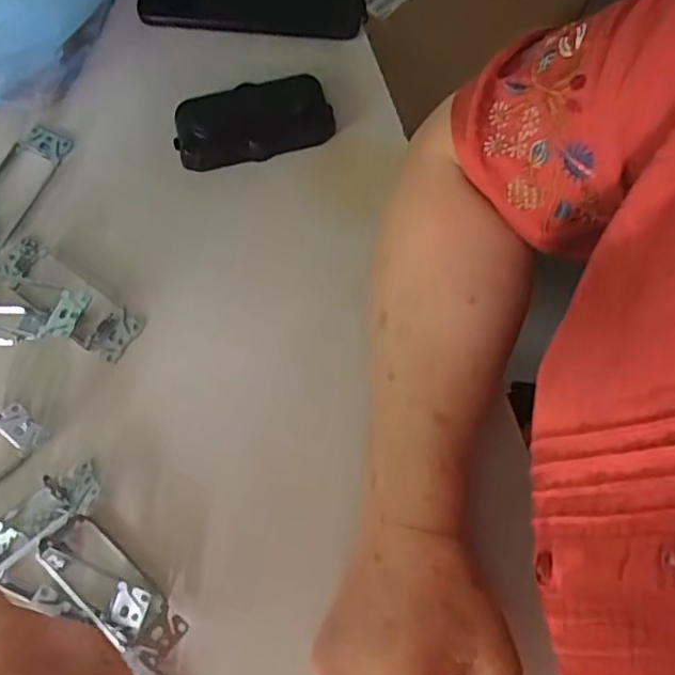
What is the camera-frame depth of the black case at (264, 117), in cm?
44.3
